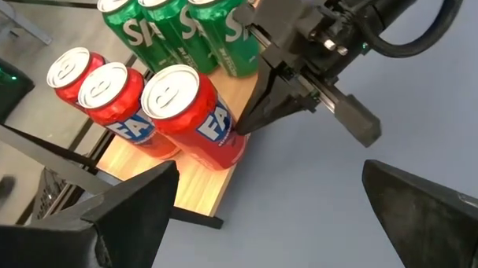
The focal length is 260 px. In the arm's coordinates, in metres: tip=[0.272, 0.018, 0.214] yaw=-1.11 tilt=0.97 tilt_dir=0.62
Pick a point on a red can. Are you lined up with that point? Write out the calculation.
Red can: pixel (79, 60)
Where the gripper would land, going straight down: (301, 253)
Error right in the picture ≈ -0.204 m
Error up in the picture ≈ 0.168 m
Picture right, in the arm's axes = (cos(yaw), sin(yaw)) = (cos(-1.11), sin(-1.11)) = (0.445, -0.896)
Picture up, in the arm's axes = (-sin(yaw), cos(yaw)) = (0.896, 0.445)
Move = error right × picture right + error up × picture up = -0.204 × (0.445, -0.896) + 0.168 × (0.896, 0.445) = (0.060, 0.258) m
Goal = tip + move = (0.272, 0.018) + (0.060, 0.258) = (0.332, 0.276) m
Length of the move = √(0.060² + 0.258²) = 0.265 m
Lined up (within 0.02 m)? 0.265 ≥ 0.02, so no
